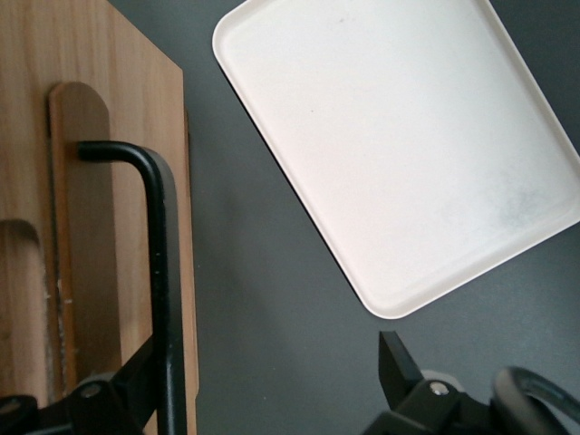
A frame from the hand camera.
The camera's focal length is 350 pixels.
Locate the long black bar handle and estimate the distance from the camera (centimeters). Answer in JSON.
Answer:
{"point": [162, 272], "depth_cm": 12.3}
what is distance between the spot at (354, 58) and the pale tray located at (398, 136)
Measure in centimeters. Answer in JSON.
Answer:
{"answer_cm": 9.6}
